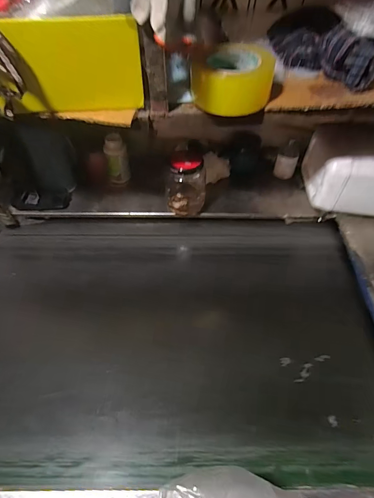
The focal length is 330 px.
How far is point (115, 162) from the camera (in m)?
0.730
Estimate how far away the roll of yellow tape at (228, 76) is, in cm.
48.7
